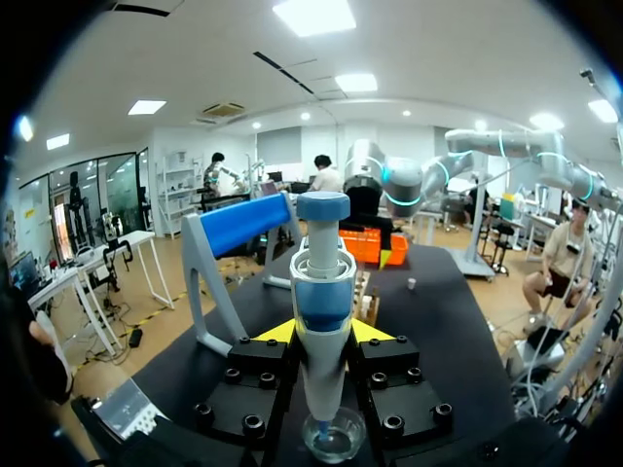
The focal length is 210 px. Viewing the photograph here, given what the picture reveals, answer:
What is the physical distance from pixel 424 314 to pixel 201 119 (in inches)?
198.94

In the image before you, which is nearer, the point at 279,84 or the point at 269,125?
the point at 279,84

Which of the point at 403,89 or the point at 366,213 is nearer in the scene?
the point at 366,213

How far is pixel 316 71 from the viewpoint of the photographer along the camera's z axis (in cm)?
221.2

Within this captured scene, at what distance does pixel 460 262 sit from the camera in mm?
2163

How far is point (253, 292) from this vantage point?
1.821 ft

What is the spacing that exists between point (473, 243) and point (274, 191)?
2676 mm

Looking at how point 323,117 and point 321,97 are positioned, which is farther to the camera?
point 323,117

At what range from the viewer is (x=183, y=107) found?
2547 mm

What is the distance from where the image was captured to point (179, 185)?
3.85 meters

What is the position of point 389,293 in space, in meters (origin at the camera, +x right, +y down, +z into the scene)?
(0.191, 0.141, 0.545)

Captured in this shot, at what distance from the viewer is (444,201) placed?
13.247 feet

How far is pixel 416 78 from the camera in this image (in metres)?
2.10

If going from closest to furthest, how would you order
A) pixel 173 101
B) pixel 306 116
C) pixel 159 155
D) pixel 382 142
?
pixel 173 101 < pixel 159 155 < pixel 306 116 < pixel 382 142

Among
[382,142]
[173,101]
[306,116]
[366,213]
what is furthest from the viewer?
[382,142]

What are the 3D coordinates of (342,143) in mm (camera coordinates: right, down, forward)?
(568, -2743, 5207)

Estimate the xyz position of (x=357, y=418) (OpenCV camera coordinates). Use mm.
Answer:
(40, 194, 164)

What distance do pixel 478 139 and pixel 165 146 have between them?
16.897ft

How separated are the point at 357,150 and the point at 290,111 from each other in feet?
14.25

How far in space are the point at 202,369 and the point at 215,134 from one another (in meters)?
5.89

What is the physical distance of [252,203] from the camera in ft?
1.24

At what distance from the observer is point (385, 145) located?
4.84m

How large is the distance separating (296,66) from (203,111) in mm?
2288
